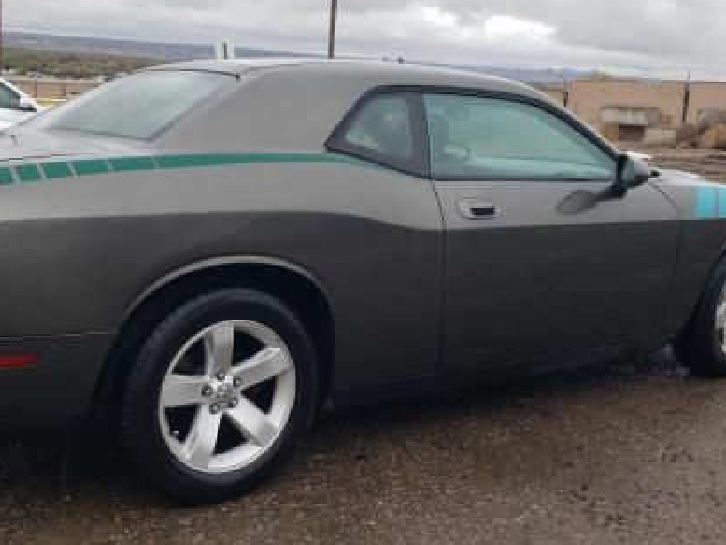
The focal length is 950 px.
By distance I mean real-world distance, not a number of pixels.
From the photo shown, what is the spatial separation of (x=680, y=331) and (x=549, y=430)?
103cm

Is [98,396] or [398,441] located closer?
[98,396]

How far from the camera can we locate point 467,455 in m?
3.69

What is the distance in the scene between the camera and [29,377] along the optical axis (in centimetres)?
271

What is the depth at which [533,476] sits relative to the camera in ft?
11.6

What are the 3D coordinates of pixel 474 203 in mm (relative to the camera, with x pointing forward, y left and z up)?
(3591, -419, 261)

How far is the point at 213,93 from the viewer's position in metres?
3.32

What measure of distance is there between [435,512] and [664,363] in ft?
8.06

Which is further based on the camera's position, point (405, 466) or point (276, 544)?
point (405, 466)

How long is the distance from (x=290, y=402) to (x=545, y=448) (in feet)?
3.85

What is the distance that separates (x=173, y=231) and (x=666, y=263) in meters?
2.45

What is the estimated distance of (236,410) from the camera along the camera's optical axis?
312 centimetres

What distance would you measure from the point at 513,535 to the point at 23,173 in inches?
74.1

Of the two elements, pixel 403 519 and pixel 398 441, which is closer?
pixel 403 519

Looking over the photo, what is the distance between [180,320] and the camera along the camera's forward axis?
9.47 feet

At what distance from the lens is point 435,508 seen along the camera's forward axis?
10.6ft

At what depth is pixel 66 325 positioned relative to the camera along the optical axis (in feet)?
8.90

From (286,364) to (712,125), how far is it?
3380cm

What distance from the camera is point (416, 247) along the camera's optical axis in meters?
3.40

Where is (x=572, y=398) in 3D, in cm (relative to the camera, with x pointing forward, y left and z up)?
(448, -97, -59)

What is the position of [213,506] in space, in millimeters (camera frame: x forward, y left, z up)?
(3119, 494, -775)
